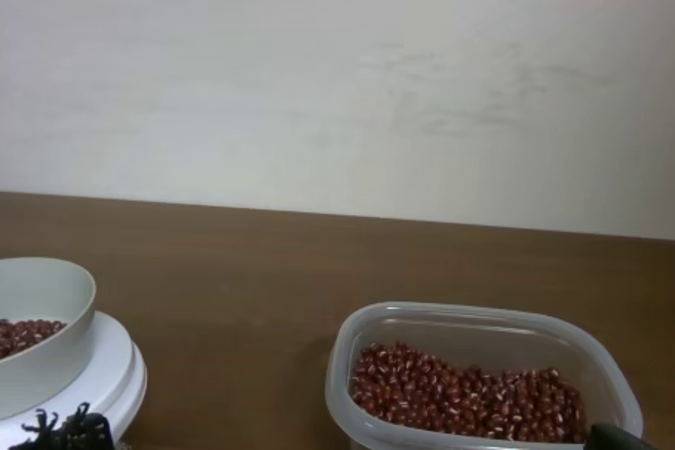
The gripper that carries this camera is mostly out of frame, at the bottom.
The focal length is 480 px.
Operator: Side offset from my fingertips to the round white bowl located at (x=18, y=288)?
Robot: 227 millimetres left, more or less.
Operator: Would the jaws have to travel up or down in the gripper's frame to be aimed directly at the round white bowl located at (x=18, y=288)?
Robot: Shift down.
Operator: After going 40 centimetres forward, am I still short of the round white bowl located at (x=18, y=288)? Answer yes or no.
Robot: No.
